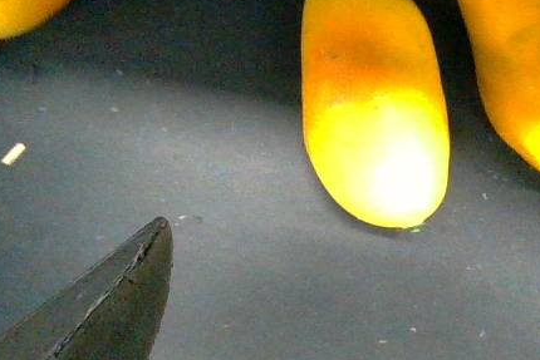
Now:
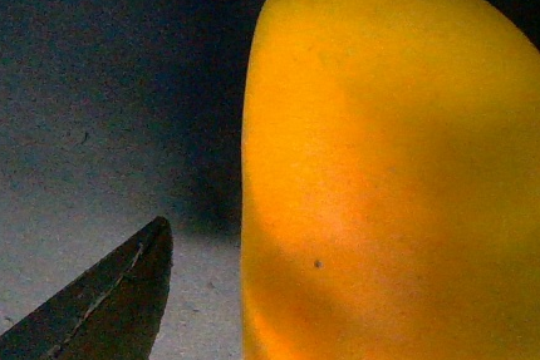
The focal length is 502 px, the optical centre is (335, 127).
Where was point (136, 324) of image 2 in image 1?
on the gripper
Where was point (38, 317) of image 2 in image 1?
on the gripper
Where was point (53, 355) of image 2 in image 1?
on the gripper
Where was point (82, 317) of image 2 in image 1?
on the gripper
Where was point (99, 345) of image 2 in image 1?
on the gripper
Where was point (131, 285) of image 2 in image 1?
on the gripper
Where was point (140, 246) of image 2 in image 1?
on the gripper
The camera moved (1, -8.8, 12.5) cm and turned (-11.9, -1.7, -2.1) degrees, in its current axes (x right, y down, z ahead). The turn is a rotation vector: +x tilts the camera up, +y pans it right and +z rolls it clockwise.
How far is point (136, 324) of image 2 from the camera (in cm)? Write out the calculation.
In image 1: it moves with the camera, so can't triangulate
Depth by eye ~ 8.4 cm
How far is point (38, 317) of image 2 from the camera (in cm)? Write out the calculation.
In image 1: it moves with the camera, so can't triangulate
Depth by eye ~ 7.0 cm
